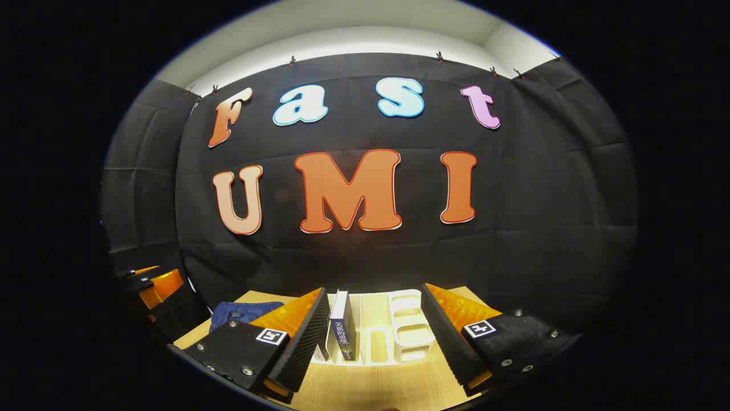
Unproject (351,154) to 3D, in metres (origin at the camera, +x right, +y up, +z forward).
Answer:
(-0.051, 0.221, 0.614)

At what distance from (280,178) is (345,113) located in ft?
1.197

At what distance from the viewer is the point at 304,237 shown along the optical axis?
0.658 metres

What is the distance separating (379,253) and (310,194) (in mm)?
354

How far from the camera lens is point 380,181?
626 mm

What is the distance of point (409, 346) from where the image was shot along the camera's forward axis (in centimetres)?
29.5

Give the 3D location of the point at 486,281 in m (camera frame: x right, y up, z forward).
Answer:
(0.621, -0.418, 0.729)

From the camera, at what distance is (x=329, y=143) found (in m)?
0.607

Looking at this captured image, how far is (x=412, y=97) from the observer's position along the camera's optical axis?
591 mm

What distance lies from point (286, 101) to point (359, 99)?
0.304 meters

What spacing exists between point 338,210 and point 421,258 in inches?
15.33

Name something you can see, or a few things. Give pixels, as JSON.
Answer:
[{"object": "white slotted bookshelf", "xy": [410, 337]}]

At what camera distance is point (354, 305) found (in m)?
0.510

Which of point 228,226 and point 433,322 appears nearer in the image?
point 433,322

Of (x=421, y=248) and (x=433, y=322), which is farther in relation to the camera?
(x=421, y=248)

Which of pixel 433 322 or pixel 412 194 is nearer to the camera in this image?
pixel 433 322

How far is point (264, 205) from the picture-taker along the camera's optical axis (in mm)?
631

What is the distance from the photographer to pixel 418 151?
24.31 inches
